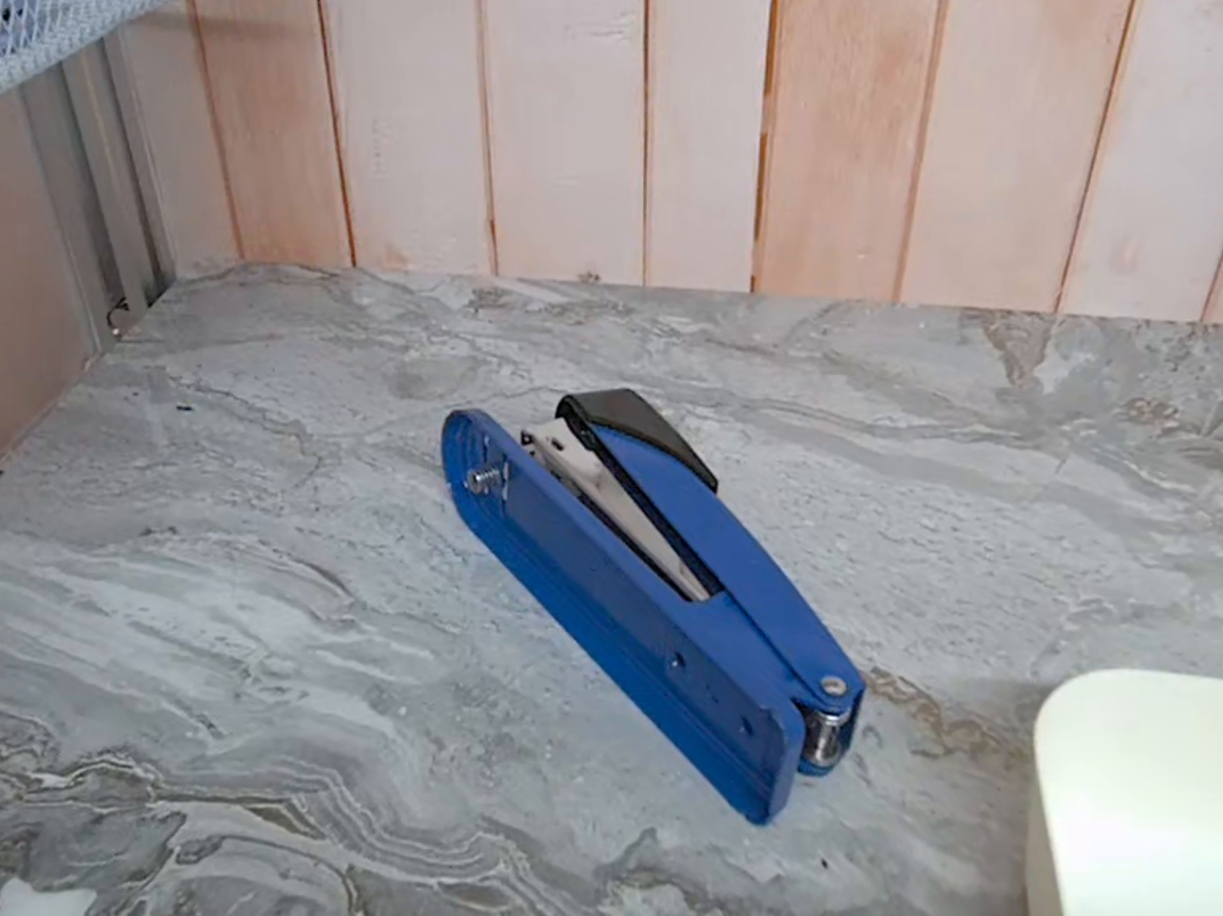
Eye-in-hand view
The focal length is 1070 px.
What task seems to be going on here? It may be picking up or moving the stapler, but nothing is being handled yet.
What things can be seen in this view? A blue stapler, a pale rounded object, some mesh and a wooden panel wall.
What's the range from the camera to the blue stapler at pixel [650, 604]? About 26.4 cm.
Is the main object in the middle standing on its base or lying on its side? It is lying on its side.
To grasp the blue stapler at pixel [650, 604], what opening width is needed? About 5.3 cm.
